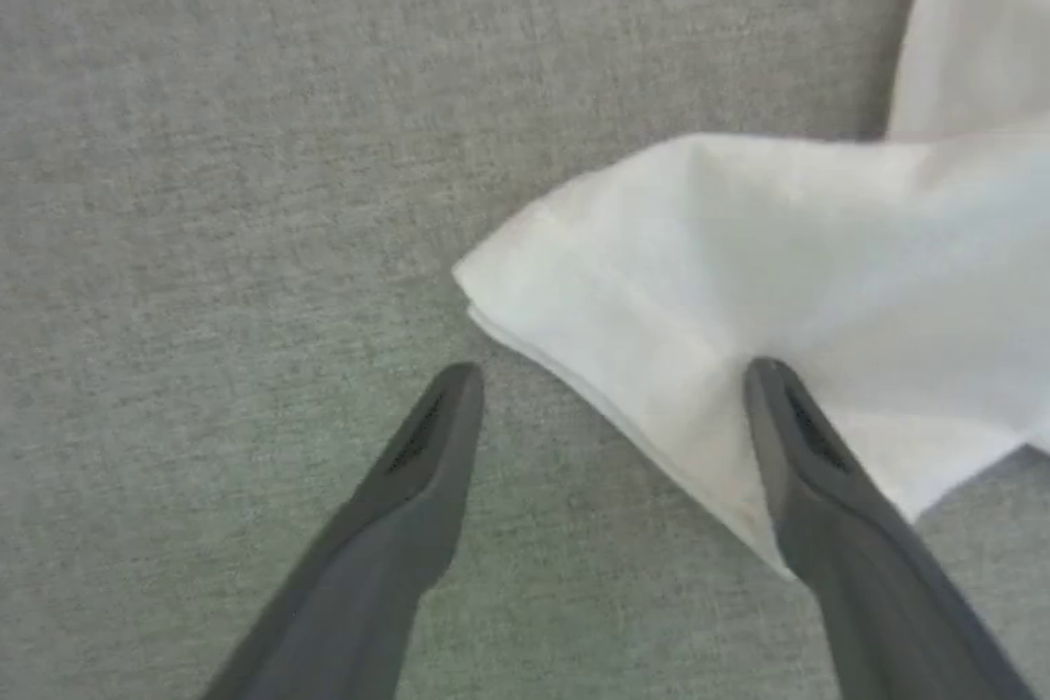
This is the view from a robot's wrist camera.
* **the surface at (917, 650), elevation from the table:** 5 cm
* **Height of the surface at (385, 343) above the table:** 0 cm
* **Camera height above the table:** 11 cm
